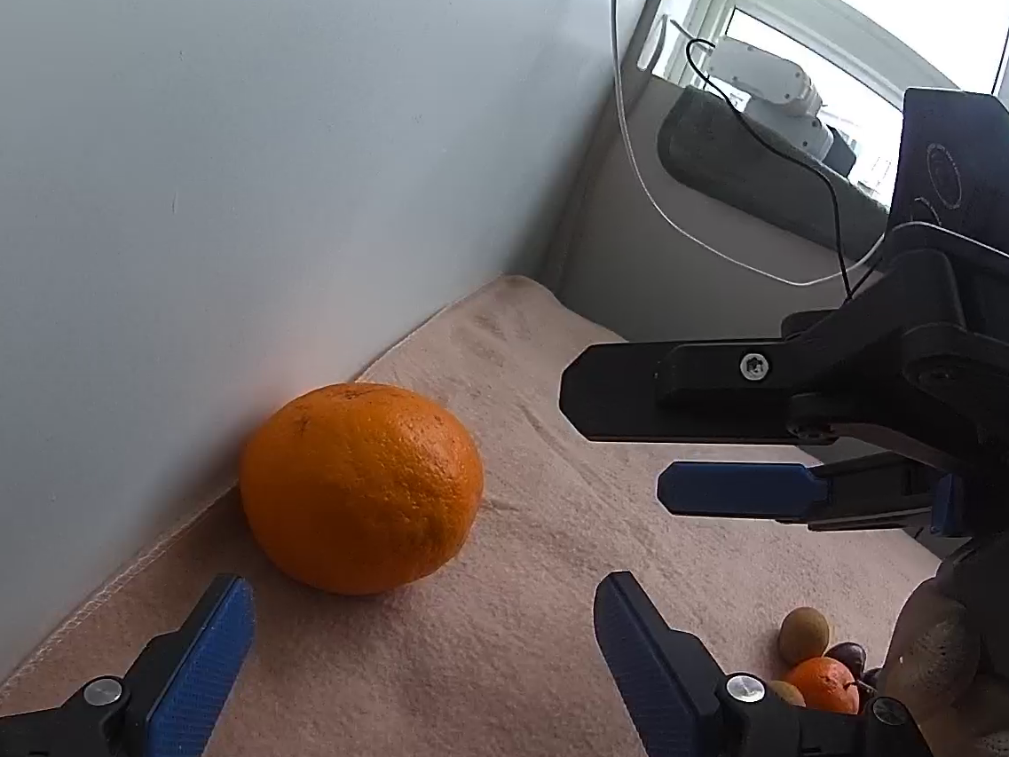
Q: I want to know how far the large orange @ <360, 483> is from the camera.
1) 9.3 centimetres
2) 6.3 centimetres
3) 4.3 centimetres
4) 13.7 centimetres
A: 4
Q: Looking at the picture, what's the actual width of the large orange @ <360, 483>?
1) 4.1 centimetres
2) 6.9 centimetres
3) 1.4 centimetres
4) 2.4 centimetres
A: 2
